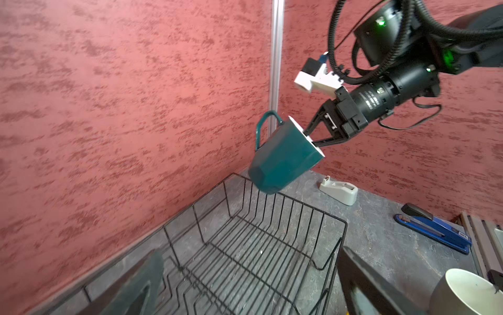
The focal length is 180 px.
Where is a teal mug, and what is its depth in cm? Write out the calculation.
Pixel: (289, 154)
Opposite edges: (248, 174), (302, 128)
Size in the image = sqrt((302 - 248)^2 + (174 - 128)^2) = 71 px
Physical size: about 11.2 cm
Depth = focal length * physical size / size in the image = 180 * 11.2 / 71 = 28.4 cm
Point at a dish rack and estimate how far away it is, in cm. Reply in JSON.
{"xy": [250, 253], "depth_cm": 44.9}
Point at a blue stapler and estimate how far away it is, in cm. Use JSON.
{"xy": [442, 232], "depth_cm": 47.6}
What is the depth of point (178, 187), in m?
0.572
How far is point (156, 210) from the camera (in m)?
0.535
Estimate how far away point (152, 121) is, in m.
0.450
